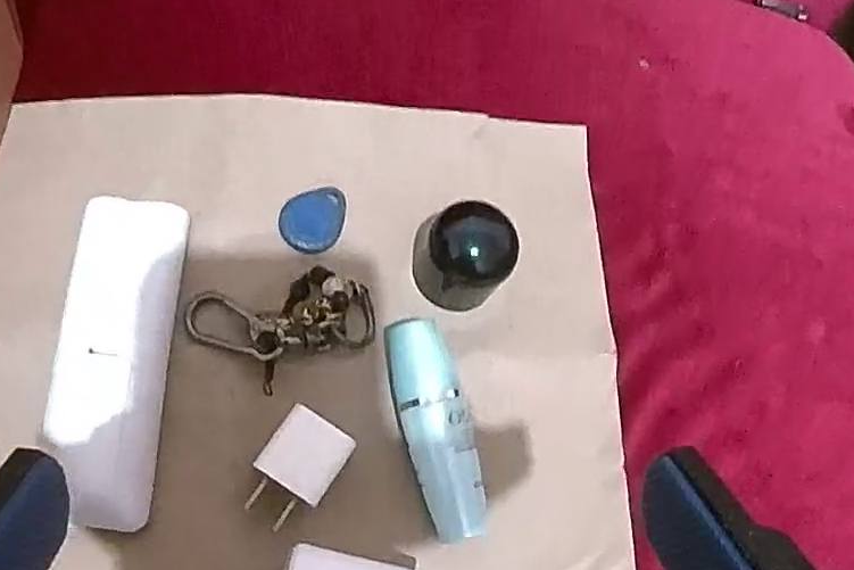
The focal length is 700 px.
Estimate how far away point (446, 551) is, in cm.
25.3
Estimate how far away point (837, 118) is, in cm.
39.8
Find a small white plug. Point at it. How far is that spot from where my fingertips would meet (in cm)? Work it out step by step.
Where the fingertips would meet: at (363, 442), depth: about 12.9 cm
Small white plug: at (305, 451), depth: about 24.6 cm
Forward = object depth - fingertip depth = 24.6 - 12.9 = 11.7 cm
Right of the fingertips: about -2.0 cm
Down from the fingertips: about 3.6 cm
Total distance = sqrt(forward^2 + right^2 + down^2) = sqrt(11.7^2 + (-2.0)^2 + 3.6^2) = 12.4 cm
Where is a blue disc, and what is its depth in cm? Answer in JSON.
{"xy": [312, 220], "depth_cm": 30.2}
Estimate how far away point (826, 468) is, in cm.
28.7
